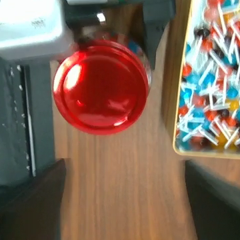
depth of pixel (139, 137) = 0.330 m
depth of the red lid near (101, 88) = 0.175 m
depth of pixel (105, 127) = 0.185 m
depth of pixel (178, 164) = 0.341 m
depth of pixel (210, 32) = 0.277 m
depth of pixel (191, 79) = 0.292 m
